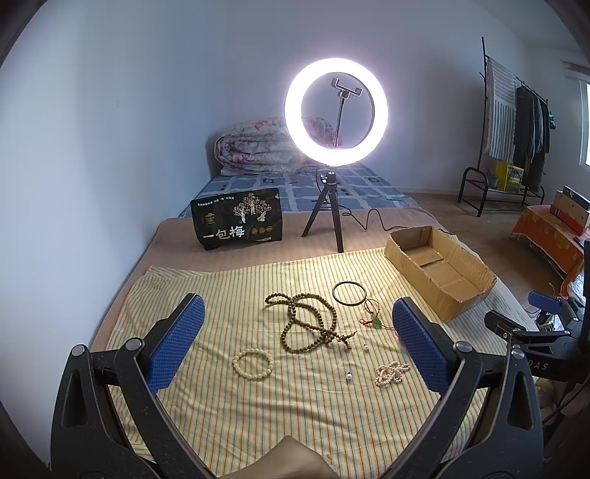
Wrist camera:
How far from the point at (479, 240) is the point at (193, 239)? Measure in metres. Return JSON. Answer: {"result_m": 1.69}
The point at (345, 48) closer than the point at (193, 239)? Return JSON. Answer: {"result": false}
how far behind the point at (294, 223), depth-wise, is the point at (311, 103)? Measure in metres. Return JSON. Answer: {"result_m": 0.85}
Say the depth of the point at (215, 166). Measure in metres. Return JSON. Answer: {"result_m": 1.37}
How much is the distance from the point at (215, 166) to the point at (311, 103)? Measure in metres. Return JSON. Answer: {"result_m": 0.89}
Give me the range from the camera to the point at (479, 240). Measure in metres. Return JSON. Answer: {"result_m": 1.20}
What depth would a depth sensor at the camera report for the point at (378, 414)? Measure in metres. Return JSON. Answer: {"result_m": 0.22}
